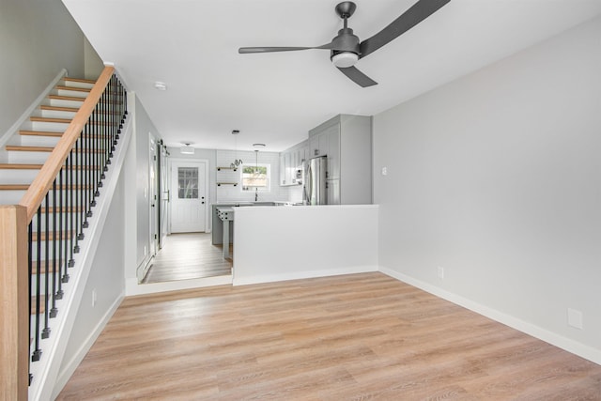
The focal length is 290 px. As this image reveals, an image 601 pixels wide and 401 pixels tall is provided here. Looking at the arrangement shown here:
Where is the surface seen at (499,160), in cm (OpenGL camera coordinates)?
(185, 38, -272)

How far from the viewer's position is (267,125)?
523 centimetres

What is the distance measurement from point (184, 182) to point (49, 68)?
4.49 meters

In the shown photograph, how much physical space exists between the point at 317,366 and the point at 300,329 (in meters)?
0.57

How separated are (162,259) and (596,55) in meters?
5.50

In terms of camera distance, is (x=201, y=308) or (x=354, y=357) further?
(x=201, y=308)

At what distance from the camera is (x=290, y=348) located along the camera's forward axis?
88.4 inches

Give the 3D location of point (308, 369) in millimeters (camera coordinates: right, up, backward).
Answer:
(54, -1145, -1978)

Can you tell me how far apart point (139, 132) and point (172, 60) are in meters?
1.40

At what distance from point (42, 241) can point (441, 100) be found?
403 centimetres

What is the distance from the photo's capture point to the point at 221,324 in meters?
2.65

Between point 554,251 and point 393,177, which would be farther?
point 393,177

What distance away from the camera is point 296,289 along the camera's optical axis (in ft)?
11.9

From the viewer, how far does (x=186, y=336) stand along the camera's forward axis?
2.43m

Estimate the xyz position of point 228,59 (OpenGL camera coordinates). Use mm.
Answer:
(-664, 1303, -2699)

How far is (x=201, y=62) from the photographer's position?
276 cm

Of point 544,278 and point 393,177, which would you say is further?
point 393,177

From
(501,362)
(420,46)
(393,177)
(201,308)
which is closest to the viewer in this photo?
(501,362)

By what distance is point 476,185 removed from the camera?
116 inches

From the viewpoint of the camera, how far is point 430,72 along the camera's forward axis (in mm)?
2977

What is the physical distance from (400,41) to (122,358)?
10.7 feet

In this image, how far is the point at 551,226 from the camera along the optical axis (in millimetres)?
2336

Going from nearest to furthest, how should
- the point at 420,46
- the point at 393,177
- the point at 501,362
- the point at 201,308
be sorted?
1. the point at 501,362
2. the point at 420,46
3. the point at 201,308
4. the point at 393,177
